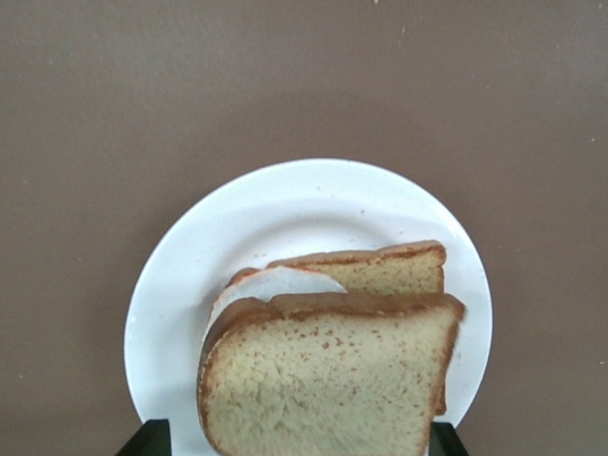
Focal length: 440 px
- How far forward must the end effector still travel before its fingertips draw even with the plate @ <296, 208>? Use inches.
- 3.8 in forward.
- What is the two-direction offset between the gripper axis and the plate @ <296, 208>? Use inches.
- It's 0.3 in left and 3.4 in up in the gripper's frame.
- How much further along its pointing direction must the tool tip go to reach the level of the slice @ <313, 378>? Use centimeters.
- 5.1 cm ahead.
